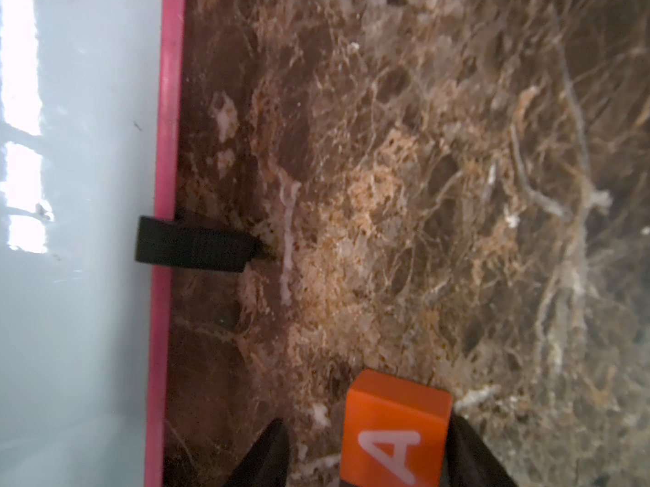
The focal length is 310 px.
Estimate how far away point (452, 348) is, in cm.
9.5
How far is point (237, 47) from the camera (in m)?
0.110
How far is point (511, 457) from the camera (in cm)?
9.2
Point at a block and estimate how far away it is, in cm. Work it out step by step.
Position in the image: (396, 415)
Edge pixels: (343, 434), (444, 450)
Apparent size = √((444 - 343)² + (450 - 434)²) = 102 px
True size ≈ 3.0 cm
Distance = focal length · true size / apparent size = 310 · 3.0 / 102 = 9.1 cm
